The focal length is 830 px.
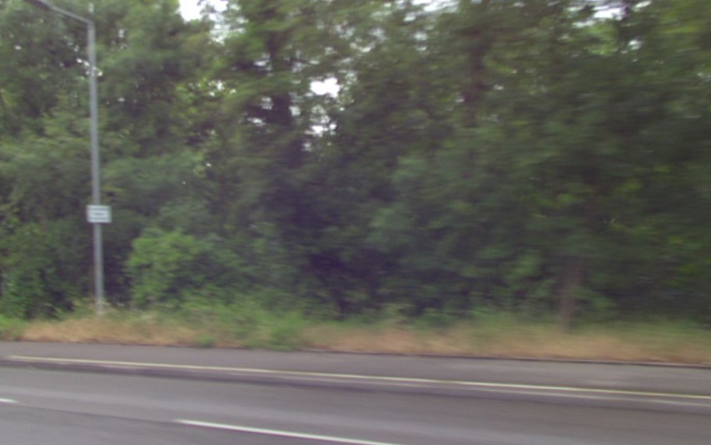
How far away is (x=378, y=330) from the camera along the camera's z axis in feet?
51.4

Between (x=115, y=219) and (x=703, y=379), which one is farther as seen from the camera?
(x=115, y=219)

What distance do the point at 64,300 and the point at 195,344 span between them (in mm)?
8840

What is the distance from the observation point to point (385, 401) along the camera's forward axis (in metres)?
10.7

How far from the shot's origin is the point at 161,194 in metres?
23.5

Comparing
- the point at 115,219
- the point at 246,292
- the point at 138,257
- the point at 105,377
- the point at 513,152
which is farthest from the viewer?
the point at 138,257

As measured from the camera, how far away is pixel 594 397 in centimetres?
995

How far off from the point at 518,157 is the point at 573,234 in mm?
1640

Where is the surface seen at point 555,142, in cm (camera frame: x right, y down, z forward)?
(326, -126, 1474)

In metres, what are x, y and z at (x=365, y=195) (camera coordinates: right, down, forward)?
(0.17, -0.61, 19.81)

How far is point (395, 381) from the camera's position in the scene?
38.0 feet

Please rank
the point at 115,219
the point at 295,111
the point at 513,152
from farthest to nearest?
the point at 115,219 > the point at 295,111 > the point at 513,152

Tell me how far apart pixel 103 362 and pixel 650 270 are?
389 inches

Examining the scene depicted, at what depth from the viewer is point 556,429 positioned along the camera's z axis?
28.0 feet

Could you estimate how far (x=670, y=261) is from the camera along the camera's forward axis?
15087mm

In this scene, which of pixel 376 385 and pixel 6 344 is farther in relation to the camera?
pixel 6 344

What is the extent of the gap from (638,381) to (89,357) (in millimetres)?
10312

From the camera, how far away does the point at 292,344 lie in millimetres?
15603

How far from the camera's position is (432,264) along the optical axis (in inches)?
663

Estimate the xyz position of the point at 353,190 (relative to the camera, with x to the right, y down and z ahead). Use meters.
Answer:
(-0.09, -0.72, 19.80)

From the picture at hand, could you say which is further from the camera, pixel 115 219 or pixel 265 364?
pixel 115 219

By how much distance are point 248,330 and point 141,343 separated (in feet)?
9.07

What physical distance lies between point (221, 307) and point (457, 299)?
19.4 ft
